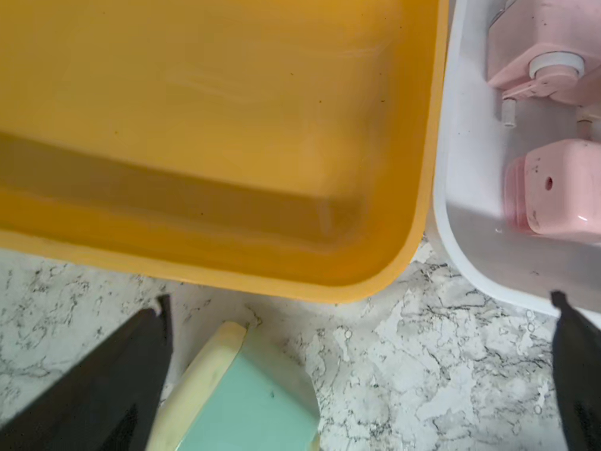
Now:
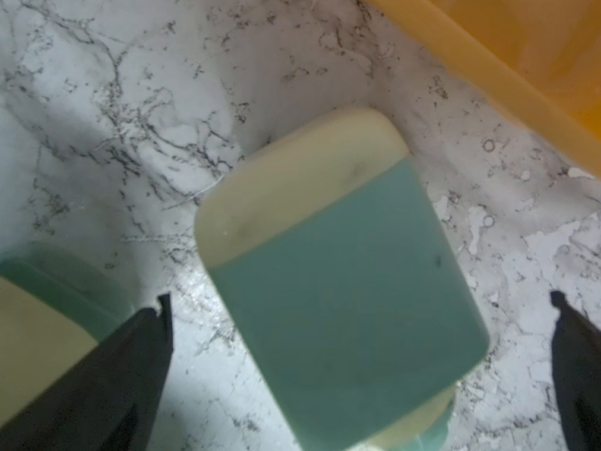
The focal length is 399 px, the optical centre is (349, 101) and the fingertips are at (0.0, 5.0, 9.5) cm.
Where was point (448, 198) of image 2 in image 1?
[318, 335]
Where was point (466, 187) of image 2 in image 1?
[325, 321]
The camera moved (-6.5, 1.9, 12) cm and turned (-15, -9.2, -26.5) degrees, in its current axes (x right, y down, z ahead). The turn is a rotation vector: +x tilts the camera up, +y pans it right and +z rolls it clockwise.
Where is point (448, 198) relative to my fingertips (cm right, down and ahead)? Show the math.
In image 1: (318, 335)
Lens distortion: small
Without the rotation = (318, 335) rotated by (15, 9.2, 26.5) degrees = (313, 192)
Disparity in x = 313 − 448 = -135 px
Pixels from centre = 313 − 349 = -36 px
Depth = (focal length × move right − pixels from centre × move ahead) ÷ disparity = (399 × (-6.5) − (-36) × 12) ÷ (-135) = (-2593.5 − (-432)) ÷ (-135) = -2161.5 ÷ (-135) = 16.0 cm
Right of the camera ≈ 4.0 cm
Down from the camera ≈ 3.6 cm
From the fingertips = (right, down, depth) − fingertips = (4.0, 3.6, 16.0) − (0.0, 5.0, 9.5) = (4.0, -1.4, 6.5) cm
Would the fingertips close on that exact spot? no
